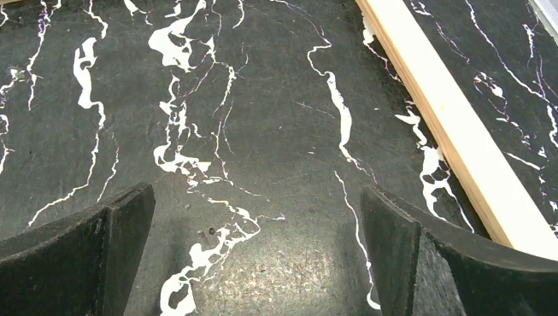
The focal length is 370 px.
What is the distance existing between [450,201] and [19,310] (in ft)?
0.589

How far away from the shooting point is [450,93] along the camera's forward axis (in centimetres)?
19.1

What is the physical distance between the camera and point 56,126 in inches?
7.92

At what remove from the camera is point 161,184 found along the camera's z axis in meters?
0.188

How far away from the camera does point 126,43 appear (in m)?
0.225

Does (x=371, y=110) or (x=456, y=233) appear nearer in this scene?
(x=456, y=233)

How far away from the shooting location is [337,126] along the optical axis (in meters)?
0.204

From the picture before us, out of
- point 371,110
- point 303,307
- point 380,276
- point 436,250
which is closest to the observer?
point 436,250

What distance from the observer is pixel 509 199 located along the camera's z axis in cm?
16.9

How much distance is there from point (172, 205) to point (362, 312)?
10.2 centimetres

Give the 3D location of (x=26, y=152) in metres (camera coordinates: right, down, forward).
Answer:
(-0.135, -0.003, 0.194)

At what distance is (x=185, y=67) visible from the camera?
219 millimetres

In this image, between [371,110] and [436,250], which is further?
[371,110]

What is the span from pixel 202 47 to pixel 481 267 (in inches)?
7.86

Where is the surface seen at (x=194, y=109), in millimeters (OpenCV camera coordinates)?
(-48, -27, 207)

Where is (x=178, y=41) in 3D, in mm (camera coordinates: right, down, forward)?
(-63, -72, 227)

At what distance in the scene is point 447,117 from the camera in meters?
0.186

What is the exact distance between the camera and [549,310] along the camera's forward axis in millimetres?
53

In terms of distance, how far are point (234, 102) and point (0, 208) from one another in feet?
0.427

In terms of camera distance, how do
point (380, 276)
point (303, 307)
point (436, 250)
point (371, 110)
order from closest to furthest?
1. point (436, 250)
2. point (380, 276)
3. point (303, 307)
4. point (371, 110)

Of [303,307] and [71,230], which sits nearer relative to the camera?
[71,230]

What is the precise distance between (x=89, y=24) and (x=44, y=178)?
0.346ft

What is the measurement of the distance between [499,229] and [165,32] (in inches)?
8.41
